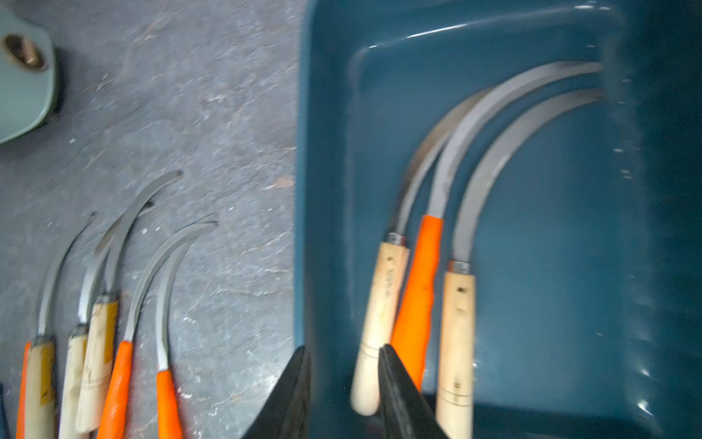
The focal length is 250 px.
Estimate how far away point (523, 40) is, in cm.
19.6
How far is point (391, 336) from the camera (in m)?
0.19
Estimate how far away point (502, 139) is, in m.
0.19
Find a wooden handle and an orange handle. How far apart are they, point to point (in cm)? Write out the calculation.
Wooden handle: pixel (391, 262), depth ≈ 19.3 cm
Orange handle: pixel (413, 325), depth ≈ 18.8 cm
Offset in the image plane ≈ 4.7 cm
Depth offset = 19.3 - 18.8 = 0.5 cm
Distance = sqrt(offset in the image plane^2 + depth offset^2) = sqrt(4.7^2 + 0.5^2) = 4.7 cm
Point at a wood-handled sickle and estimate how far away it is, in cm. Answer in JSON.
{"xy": [454, 390], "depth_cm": 17.0}
